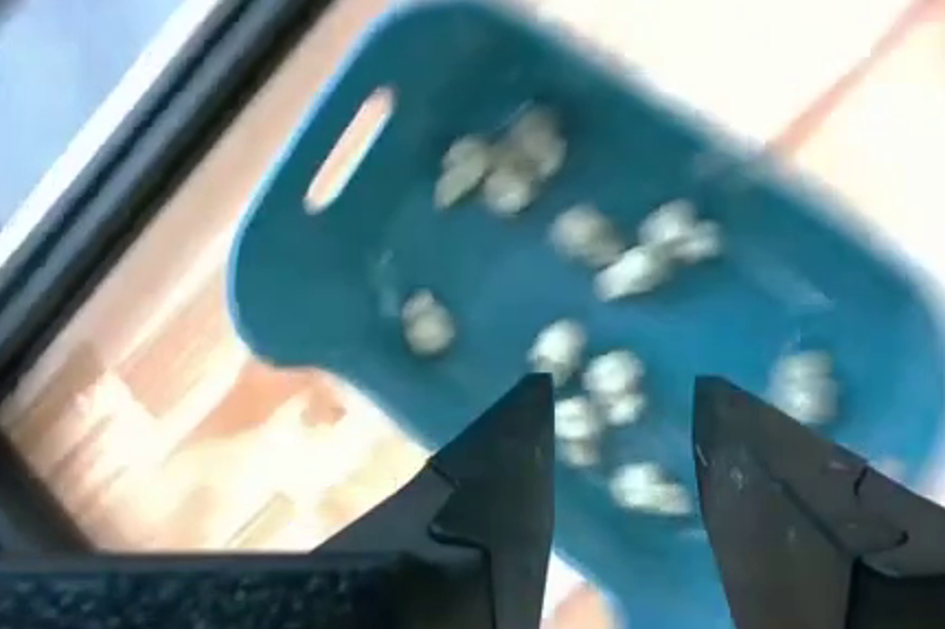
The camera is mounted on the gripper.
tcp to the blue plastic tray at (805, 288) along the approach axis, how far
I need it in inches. Roughly 3.3 inches ahead of the tips.
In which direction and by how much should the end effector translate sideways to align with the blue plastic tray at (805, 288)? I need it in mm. Estimate: 56 millimetres to the right.
